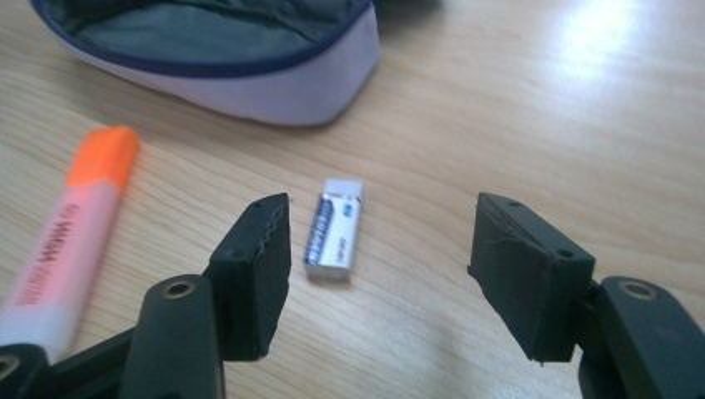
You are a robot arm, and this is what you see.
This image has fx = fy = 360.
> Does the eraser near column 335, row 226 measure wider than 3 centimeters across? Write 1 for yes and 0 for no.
0
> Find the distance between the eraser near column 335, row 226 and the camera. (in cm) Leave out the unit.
14.5
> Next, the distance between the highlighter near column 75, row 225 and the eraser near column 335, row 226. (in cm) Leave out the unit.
10.9
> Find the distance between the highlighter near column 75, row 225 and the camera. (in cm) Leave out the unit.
15.0
